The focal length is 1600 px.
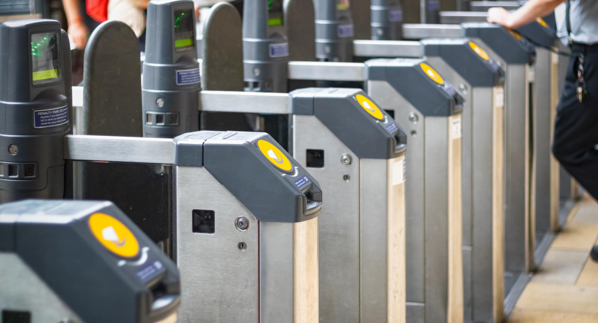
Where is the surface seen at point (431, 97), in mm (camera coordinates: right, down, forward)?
(395, -193, 4777)

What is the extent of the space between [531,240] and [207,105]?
3.17m

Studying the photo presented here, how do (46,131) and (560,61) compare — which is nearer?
(46,131)

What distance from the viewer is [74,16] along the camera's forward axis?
19.2 feet

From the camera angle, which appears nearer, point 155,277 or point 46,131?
point 155,277

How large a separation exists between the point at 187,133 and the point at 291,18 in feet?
8.82

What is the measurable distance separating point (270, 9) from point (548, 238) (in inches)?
134

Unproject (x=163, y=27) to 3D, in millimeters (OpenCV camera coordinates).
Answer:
(-347, -343, 4094)

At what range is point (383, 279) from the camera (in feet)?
13.5

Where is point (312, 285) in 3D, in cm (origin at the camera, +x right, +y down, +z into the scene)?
(3, 24, 315)

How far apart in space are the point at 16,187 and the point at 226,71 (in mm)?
1735

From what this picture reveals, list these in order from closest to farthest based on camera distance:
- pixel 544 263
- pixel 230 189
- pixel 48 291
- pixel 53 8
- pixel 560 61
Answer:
pixel 48 291
pixel 230 189
pixel 53 8
pixel 544 263
pixel 560 61

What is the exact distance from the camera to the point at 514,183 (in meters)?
6.87

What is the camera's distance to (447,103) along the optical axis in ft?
15.6

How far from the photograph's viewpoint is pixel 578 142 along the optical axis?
648cm

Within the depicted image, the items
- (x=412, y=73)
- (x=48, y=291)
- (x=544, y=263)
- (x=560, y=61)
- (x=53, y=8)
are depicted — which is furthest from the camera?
(x=560, y=61)

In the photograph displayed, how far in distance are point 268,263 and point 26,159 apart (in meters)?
0.58

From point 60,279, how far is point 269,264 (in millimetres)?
981

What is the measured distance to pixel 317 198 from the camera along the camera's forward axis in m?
3.14

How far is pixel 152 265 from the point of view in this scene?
86.7 inches

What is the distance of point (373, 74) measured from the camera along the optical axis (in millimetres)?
4966

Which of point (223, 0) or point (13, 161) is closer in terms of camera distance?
point (13, 161)

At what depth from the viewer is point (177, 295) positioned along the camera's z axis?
88.4 inches
